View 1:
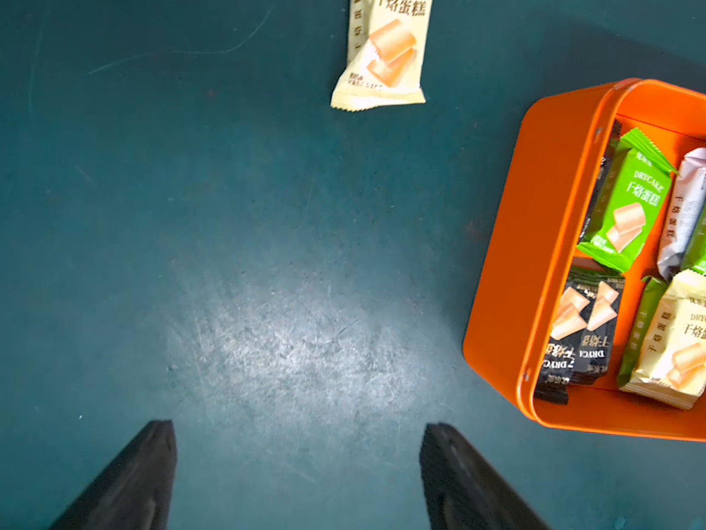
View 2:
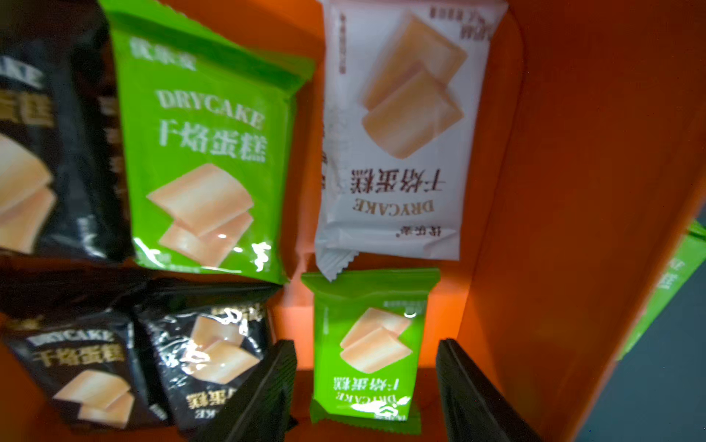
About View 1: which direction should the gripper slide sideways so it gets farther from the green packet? left
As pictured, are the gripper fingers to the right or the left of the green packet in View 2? right
